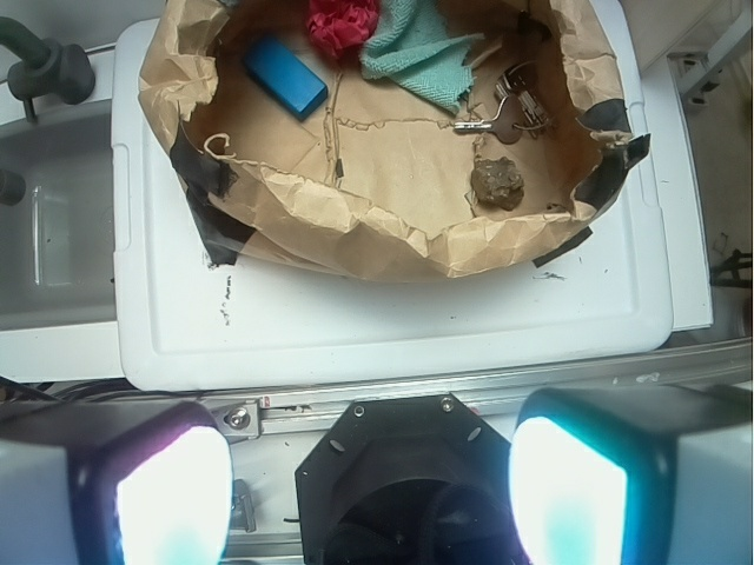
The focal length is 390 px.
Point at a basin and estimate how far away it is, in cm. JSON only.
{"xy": [59, 224], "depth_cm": 30.5}
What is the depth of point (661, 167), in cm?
29.3
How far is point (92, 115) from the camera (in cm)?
30.7
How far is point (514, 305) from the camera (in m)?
0.288
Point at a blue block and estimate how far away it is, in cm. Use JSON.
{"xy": [286, 75], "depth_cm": 28.1}
